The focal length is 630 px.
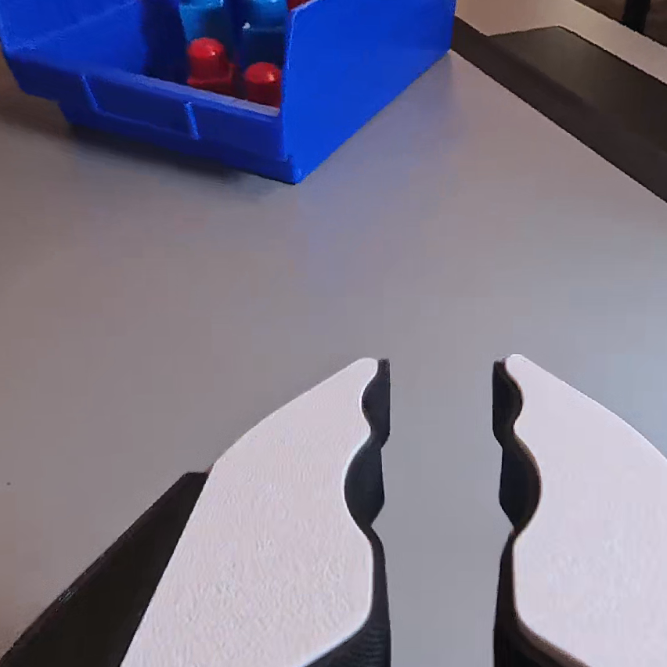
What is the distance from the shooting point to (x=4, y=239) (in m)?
0.398

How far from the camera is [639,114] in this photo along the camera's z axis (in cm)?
49.0

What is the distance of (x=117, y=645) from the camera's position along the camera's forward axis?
0.071 meters

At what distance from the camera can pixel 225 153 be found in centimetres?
43.2

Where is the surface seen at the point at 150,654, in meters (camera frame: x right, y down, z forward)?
(-0.019, 0.035, 0.069)

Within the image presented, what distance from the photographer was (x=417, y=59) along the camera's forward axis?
532mm

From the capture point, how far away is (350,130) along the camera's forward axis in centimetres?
46.9

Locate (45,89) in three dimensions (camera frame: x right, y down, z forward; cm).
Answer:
(-17.6, -15.2, 46.9)

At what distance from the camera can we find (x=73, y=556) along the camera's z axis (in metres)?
0.242

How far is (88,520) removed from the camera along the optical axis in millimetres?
253

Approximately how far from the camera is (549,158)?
0.445 metres

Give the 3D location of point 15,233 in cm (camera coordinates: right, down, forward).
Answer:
(-17.2, -5.2, 40.4)
